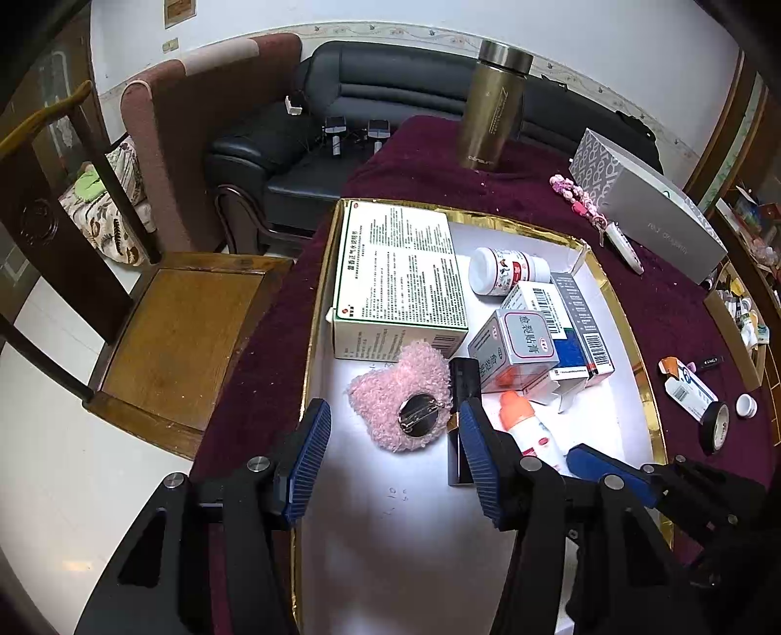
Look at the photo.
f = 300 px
How far back from the lens is the dark red velvet cloth located at (416, 166)?
Answer:
31.6 cm
How far should the jaws open to grab the pink fluffy clip?
Answer:
4.9 cm
How far into the scene is the orange cap, counting from the camera?
Answer:
15.7 cm
Depth estimate for the pink fluffy clip, please.
Answer:
13.8 cm
What's the straight distance from the dark red velvet cloth located at (416, 166) over to the pink fluffy clip located at (378, 393)?
Answer:
28.8 cm
